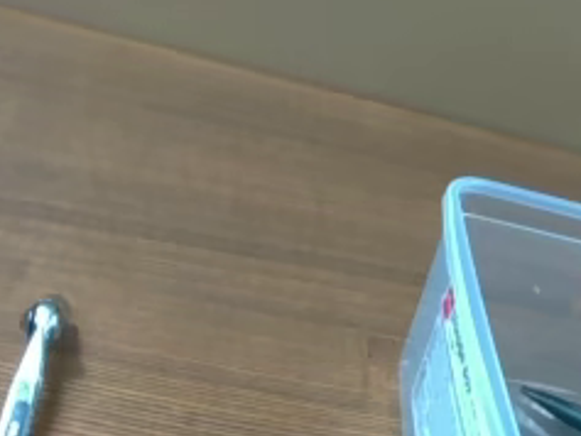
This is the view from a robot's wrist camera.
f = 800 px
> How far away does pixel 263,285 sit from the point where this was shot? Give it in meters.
Around 0.400 meters
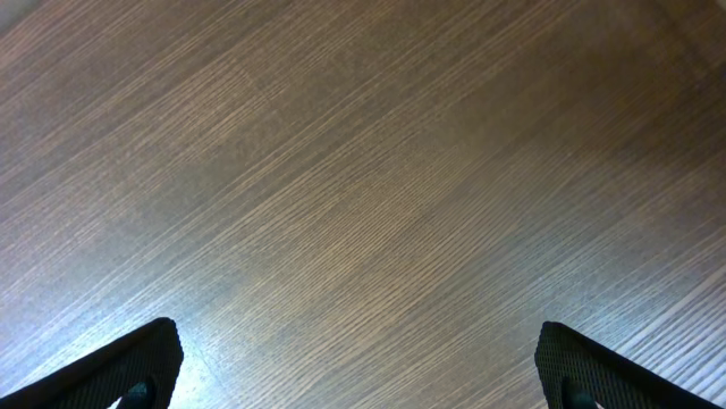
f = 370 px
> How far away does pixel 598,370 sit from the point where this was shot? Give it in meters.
Around 0.071 meters
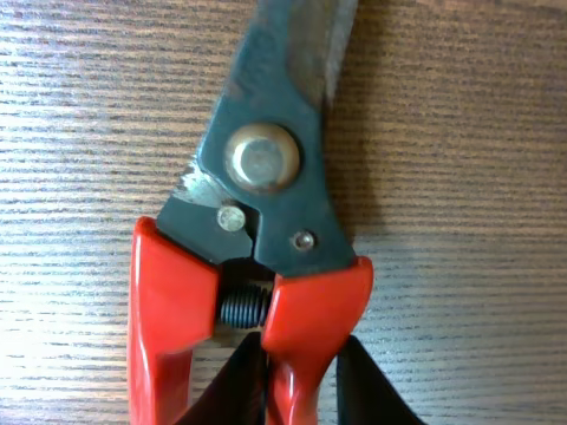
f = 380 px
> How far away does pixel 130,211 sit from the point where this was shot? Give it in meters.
Around 0.091 meters
